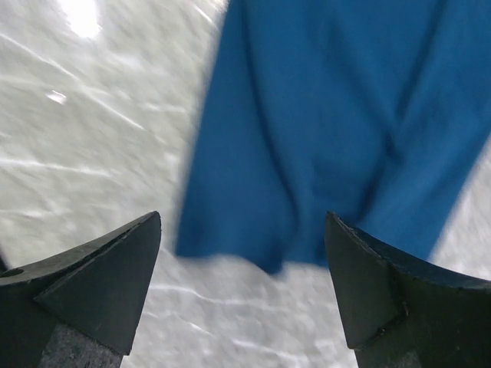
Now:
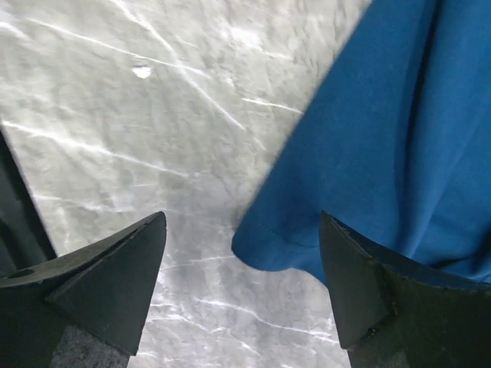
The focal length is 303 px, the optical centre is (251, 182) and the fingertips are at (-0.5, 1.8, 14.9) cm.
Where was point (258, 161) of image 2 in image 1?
[164, 154]
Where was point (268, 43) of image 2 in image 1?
[149, 64]
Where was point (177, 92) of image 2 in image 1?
[88, 109]
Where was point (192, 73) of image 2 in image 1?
[96, 93]
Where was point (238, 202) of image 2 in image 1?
[156, 191]
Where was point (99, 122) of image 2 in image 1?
[28, 141]
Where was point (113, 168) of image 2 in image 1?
[47, 177]
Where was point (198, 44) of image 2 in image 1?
[97, 73]
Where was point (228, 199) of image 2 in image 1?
[147, 190]
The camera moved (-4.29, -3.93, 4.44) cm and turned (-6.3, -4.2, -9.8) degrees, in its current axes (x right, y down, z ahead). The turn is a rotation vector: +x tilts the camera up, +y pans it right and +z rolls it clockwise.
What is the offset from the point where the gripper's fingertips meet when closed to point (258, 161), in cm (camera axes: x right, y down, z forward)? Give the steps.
In image 1: (164, 154)
Lens distortion: small
Corrected for the turn = (164, 154) rotated by (6.3, 4.2, 9.8) degrees = (195, 108)
Disparity in x = 195 - 258 = -63 px
Pixels from centre = 195 - 251 = -56 px
Depth = (focal length × move right - pixels from centre × move ahead) / disparity = (303 × (-4.29) - (-56) × 4.44) / (-63) = (-1299.87 - (-248.64)) / (-63) = -1051.23 / (-63) = 16.7 cm
Right of the camera = (x - centre x) × depth / focal length = (258 - 251) × 16.7 / 303 = 0.4 cm
Down from the camera = (y - centre y) × depth / focal length = (161 - 182) × 16.7 / 303 = -1.2 cm
Offset = (right, down, depth) - fingertips = (0.4, -1.2, 16.7) - (-0.5, 1.8, 14.9) = (0.9, -3.0, 1.8) cm
Between the fingers? no
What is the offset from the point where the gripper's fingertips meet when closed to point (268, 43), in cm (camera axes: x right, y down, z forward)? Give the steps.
In image 1: (149, 64)
Lens distortion: small
Corrected for the turn = (149, 64) rotated by (6.3, 4.2, 9.8) degrees = (193, 12)
Disparity in x = 193 - 268 = -75 px
Pixels from centre = 193 - 251 = -58 px
Depth = (focal length × move right - pixels from centre × move ahead) / disparity = (303 × (-4.29) - (-58) × 4.44) / (-75) = (-1299.87 - (-257.52)) / (-75) = -1042.35 / (-75) = 13.9 cm
Right of the camera = (x - centre x) × depth / focal length = (268 - 251) × 13.9 / 303 = 0.8 cm
Down from the camera = (y - centre y) × depth / focal length = (43 - 182) × 13.9 / 303 = -6.4 cm
Offset = (right, down, depth) - fingertips = (0.8, -6.4, 13.9) - (-0.5, 1.8, 14.9) = (1.3, -8.2, -1.0) cm
Between the fingers? no
